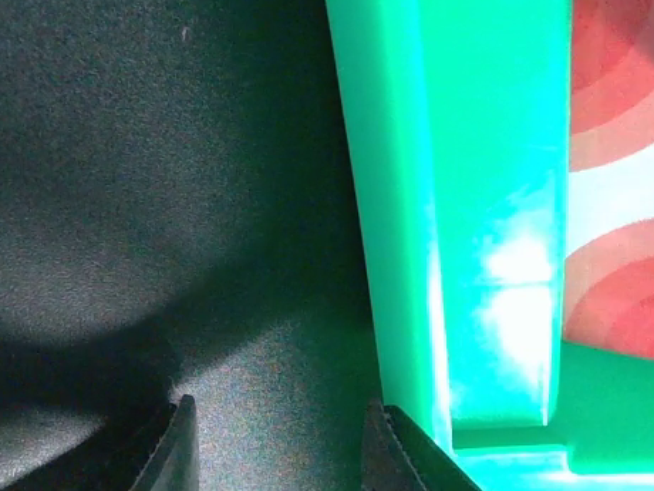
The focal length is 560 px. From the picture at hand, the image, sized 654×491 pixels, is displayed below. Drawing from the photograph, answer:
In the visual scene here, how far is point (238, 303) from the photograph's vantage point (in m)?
0.096

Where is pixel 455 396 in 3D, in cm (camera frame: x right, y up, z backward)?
(2.0, -2.3, -8.9)

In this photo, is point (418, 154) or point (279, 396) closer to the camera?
point (418, 154)

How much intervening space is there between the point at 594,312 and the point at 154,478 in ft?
0.261

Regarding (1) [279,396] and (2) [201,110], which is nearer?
(2) [201,110]

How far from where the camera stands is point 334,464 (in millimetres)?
127

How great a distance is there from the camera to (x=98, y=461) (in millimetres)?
83

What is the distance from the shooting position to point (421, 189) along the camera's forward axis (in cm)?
7.1

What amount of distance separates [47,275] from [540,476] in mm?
80

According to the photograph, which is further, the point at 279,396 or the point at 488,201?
the point at 279,396

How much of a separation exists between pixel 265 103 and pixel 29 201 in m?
0.040

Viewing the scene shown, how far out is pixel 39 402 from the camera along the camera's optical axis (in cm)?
7.4

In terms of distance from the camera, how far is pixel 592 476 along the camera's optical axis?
0.090 meters

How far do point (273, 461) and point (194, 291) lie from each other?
4.5cm

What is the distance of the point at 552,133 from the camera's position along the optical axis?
0.233 ft

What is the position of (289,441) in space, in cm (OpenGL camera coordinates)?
(-0.8, -4.0, -11.5)

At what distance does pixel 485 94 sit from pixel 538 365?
0.140 feet

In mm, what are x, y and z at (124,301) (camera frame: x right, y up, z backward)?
(-30, -8, -80)

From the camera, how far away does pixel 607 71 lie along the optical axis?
0.291 ft

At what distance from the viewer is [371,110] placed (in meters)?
0.068
